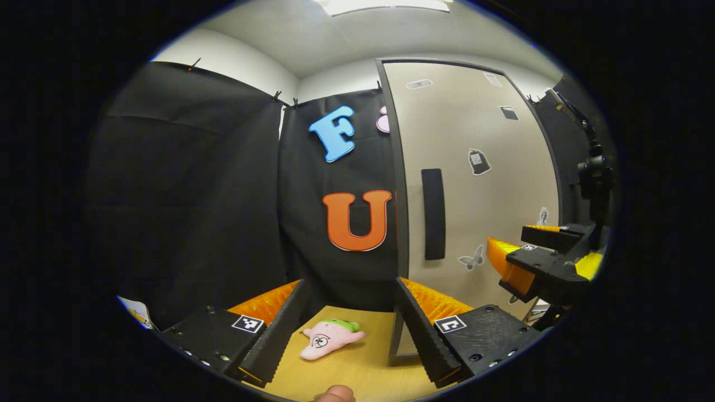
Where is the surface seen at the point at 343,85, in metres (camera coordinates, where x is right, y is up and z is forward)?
(-0.096, 1.097, 1.172)

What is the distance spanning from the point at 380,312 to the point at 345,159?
2.768ft

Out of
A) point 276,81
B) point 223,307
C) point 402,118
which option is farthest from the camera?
point 276,81

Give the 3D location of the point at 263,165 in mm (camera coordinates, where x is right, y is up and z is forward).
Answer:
(-459, 211, 802)

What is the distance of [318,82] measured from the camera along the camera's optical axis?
1.297m

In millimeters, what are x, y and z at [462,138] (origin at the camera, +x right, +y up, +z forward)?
(190, 128, 254)

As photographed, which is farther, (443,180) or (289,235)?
(289,235)

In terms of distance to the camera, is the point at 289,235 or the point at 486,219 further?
the point at 289,235

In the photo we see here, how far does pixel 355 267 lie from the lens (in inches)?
29.67

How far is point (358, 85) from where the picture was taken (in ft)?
3.659

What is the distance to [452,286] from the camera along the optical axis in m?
0.246

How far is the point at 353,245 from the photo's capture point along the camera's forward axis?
2.517 ft

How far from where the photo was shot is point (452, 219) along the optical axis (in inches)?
10.00

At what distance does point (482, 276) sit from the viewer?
23.1cm

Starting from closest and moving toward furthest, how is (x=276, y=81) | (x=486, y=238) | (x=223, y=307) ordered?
(x=486, y=238) < (x=223, y=307) < (x=276, y=81)

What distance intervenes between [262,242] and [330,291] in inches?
17.07

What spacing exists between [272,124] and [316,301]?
1.134 meters

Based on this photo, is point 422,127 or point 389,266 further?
point 389,266

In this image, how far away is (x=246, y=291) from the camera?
2.113 feet

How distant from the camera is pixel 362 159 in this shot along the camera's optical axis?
81.3 cm

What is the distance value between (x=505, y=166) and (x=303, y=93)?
1.735m

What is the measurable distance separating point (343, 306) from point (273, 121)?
1192 mm

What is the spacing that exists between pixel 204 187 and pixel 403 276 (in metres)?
0.801
